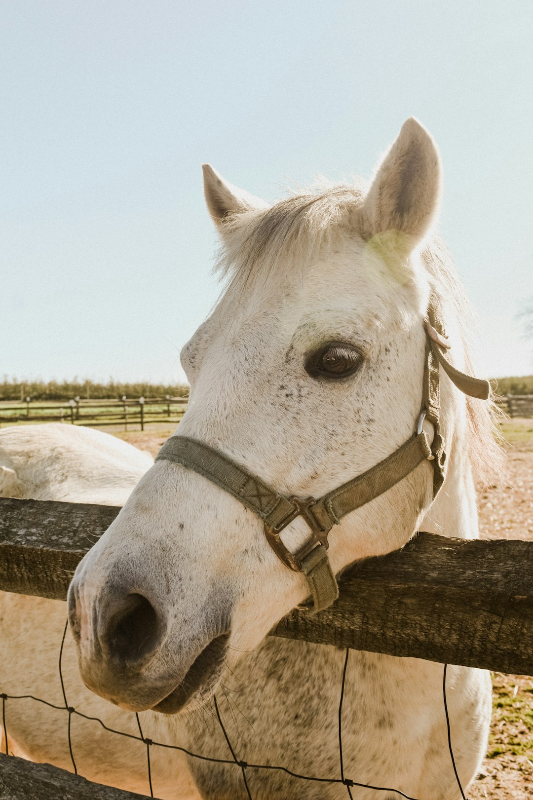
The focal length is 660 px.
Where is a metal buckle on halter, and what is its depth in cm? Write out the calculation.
Pixel: (308, 546)
Edges: (285, 565), (312, 498)
Span in pixels = sqrt((312 - 285)^2 + (565 - 498)^2) = 72 px
True span ≈ 6.0 cm
Distance = focal length * true span / span in pixels = 660 * 6.0 / 72 = 55.0 cm
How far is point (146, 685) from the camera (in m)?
0.483
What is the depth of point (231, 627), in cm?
51.9
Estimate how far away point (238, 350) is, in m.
0.579
